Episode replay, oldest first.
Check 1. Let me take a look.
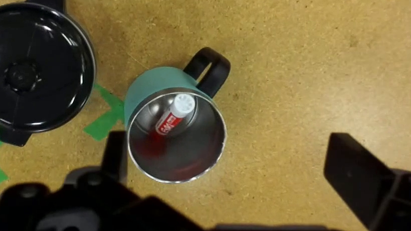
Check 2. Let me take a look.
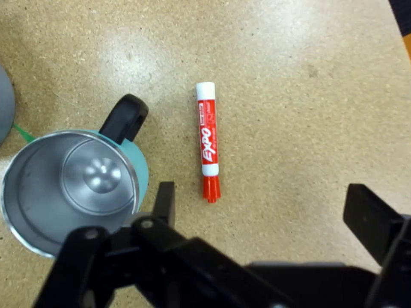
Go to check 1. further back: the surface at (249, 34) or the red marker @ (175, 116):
the surface at (249, 34)
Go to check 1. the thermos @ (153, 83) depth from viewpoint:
34 cm
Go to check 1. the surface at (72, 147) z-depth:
42 cm
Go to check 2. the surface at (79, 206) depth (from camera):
31 cm
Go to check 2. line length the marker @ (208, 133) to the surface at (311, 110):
12 cm
